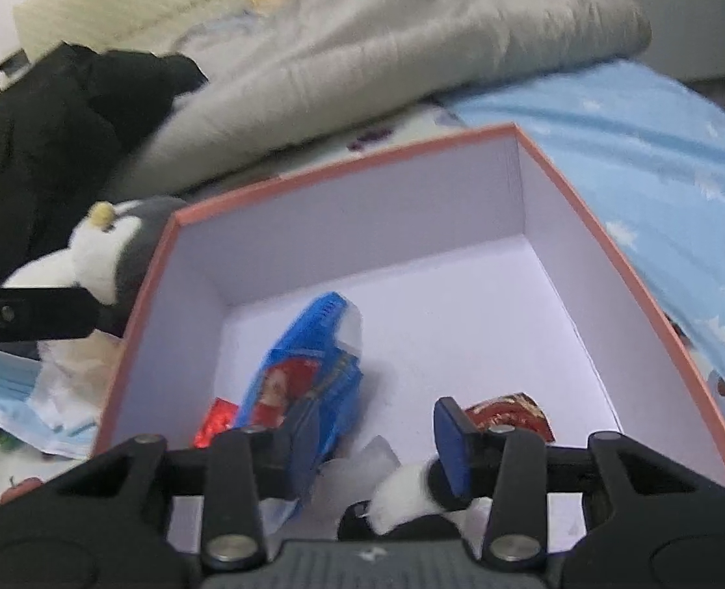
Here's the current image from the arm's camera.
Of the two, the spot at pixel (355, 188) and the spot at pixel (209, 99), the one nearest the camera is the spot at pixel (355, 188).
Taking the spot at pixel (393, 565) as the reference, the spot at pixel (44, 220) is farther away by 0.48 metres.
Measured from the camera, the farther of the spot at pixel (406, 46) and the spot at pixel (246, 301) is the spot at pixel (406, 46).
A straight line from the spot at pixel (246, 301) to the spot at pixel (393, 565) would be 0.43 metres long.
From the lens, the spot at pixel (723, 450) is about 0.15 metres away.
The Euclidean distance from the spot at pixel (209, 99) to the spot at pixel (44, 220) measures 0.28 metres.
In the real scene, the spot at pixel (723, 450) and the spot at pixel (406, 46) are separated by 0.61 metres, point to point.
